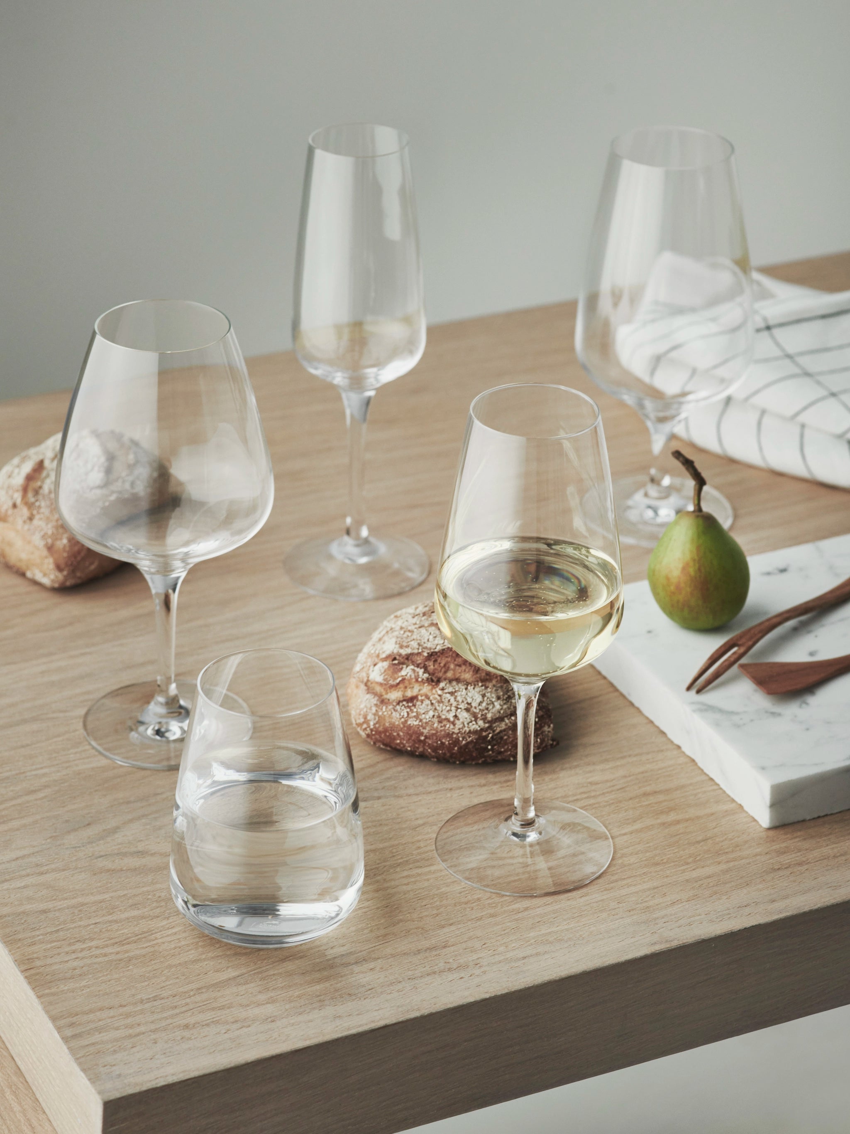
* **object width the green pear:** 5.1 centimeters
* **object width the glass of white wine at (x=531, y=615):** 7.6 centimeters
* **object width the clear glass tumbler:** 7.5 centimeters
